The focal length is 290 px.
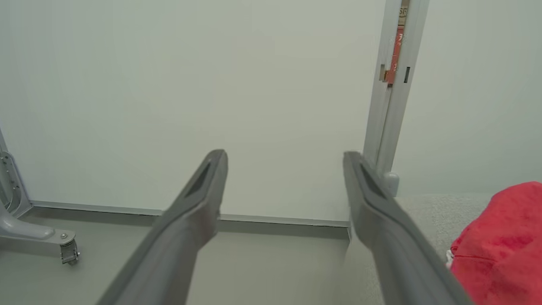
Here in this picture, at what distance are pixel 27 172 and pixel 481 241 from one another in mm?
1032

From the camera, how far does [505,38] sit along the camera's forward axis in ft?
1.86

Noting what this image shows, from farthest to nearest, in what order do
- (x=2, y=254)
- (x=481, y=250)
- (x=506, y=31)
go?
(x=2, y=254) → (x=506, y=31) → (x=481, y=250)

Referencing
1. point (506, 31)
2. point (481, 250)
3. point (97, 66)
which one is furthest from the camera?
point (97, 66)

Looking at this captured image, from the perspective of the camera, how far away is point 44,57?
0.66 metres

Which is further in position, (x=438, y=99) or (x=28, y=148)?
(x=28, y=148)

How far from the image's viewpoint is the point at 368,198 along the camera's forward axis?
86 millimetres

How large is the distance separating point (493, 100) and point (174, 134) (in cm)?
74.6

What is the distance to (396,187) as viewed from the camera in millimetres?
725

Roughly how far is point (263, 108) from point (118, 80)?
0.35m

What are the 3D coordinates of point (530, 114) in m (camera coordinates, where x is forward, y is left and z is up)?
(0.629, -0.588, 0.085)

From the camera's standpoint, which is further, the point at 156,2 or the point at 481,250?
the point at 156,2

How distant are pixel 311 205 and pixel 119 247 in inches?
21.08

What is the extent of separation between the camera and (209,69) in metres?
0.65

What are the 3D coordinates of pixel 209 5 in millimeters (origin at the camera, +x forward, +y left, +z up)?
(587, 128, 307)

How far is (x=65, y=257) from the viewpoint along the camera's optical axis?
719 mm

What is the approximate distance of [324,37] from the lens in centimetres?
59.8

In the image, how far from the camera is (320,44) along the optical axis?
60.5 centimetres

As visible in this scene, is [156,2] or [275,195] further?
[275,195]

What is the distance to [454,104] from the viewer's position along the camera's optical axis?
0.64 m

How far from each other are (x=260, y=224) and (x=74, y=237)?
488 mm

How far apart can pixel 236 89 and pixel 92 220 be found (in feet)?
2.06

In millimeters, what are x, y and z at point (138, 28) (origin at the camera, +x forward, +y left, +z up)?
(617, 289, 271)
